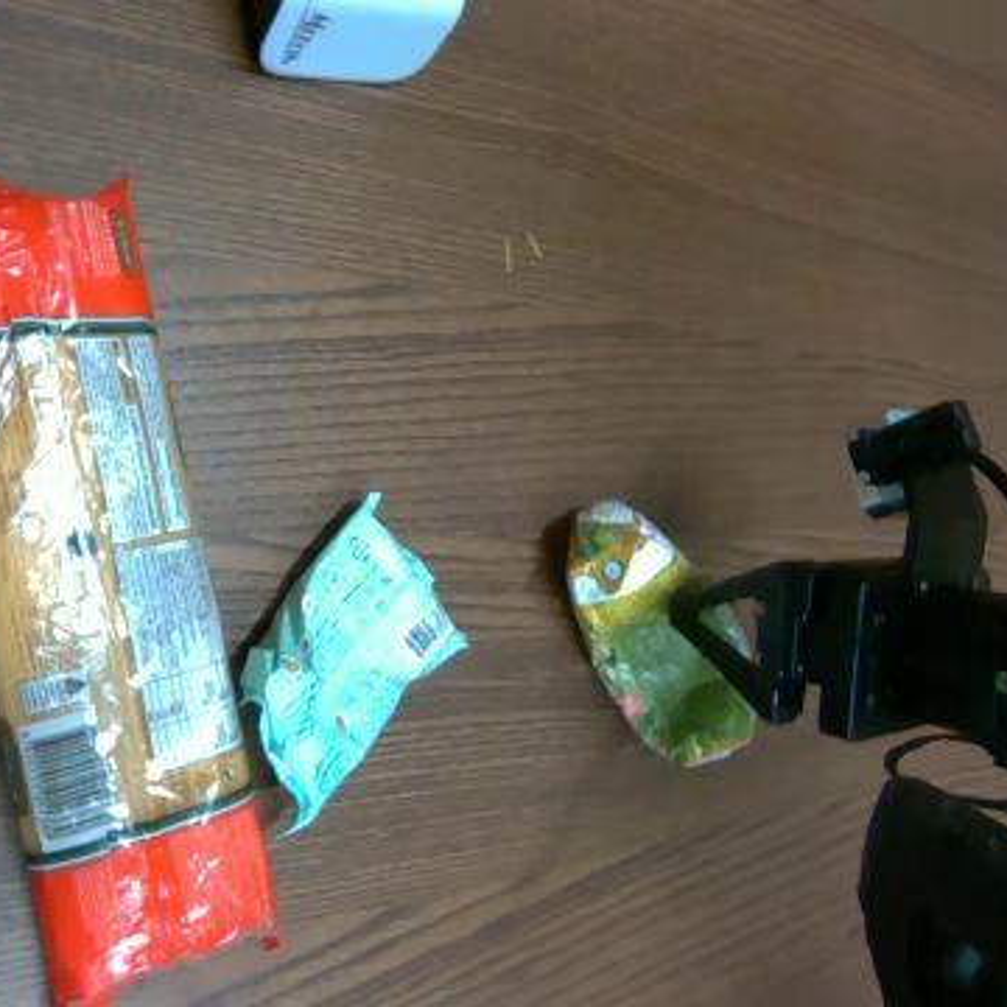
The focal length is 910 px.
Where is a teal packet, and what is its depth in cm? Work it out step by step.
Pixel: (362, 633)
Edge pixels: (278, 614), (391, 714)
Apparent size = √((391 − 278)² + (714 − 614)²) = 151 px
Physical size ≈ 6.4 cm
Depth = focal length × physical size / apparent size = 910 × 6.4 / 151 = 38.6 cm
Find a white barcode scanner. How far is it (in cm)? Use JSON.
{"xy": [331, 40], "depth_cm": 39.9}
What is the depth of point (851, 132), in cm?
64.1
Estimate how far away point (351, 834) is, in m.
0.391
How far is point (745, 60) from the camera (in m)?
0.591
